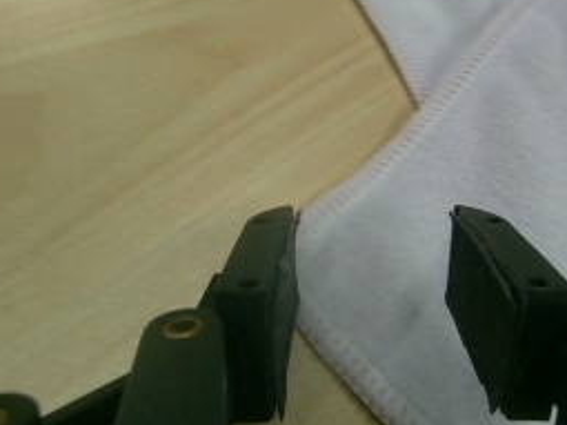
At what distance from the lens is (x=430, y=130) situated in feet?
0.438

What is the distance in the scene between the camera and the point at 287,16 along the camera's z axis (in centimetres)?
16.0

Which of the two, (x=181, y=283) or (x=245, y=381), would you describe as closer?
(x=245, y=381)

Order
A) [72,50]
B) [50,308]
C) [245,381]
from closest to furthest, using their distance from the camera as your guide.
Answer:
[245,381], [50,308], [72,50]

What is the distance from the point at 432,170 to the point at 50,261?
0.094 meters

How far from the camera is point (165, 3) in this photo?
0.496 feet

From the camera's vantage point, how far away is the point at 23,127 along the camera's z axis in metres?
0.123

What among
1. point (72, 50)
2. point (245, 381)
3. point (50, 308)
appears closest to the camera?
point (245, 381)

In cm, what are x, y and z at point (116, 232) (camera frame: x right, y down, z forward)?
(-3.9, 0.5, 11.6)

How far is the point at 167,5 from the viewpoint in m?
0.151

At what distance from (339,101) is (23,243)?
3.65 inches

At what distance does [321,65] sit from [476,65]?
0.169ft

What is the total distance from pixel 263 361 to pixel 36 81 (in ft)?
0.332

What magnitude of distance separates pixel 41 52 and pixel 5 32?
0.035 feet

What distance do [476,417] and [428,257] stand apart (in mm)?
35

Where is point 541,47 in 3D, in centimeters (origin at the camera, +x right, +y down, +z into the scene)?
(9.0, -5.7, 16.1)

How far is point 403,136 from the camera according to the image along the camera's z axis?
133 mm

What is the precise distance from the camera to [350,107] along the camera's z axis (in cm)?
14.8

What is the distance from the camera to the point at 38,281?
0.355 feet

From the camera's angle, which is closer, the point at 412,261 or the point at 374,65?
the point at 412,261

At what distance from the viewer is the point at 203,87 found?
140 millimetres

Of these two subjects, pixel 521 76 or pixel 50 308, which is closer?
pixel 50 308

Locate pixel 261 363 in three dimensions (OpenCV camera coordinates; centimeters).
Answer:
(-0.3, 2.2, 7.0)
